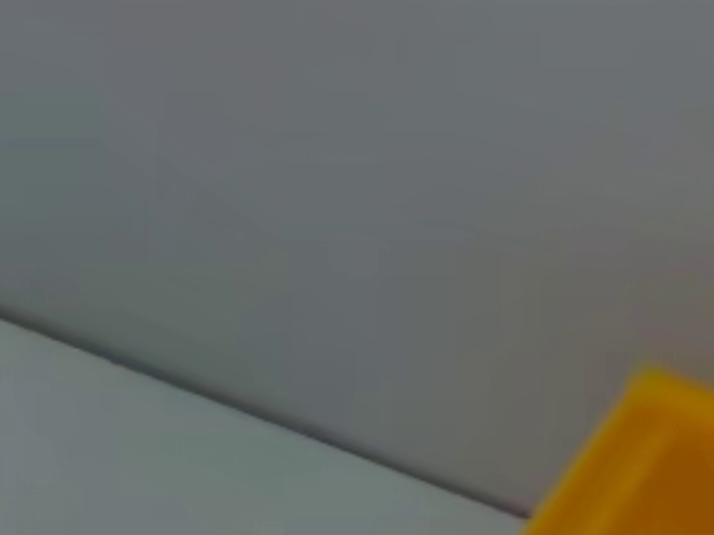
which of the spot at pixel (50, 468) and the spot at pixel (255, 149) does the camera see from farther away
The spot at pixel (50, 468).
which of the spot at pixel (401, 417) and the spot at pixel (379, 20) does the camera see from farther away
The spot at pixel (401, 417).
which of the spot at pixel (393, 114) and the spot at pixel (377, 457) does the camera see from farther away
The spot at pixel (377, 457).
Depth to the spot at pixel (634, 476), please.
About 27.1 cm.
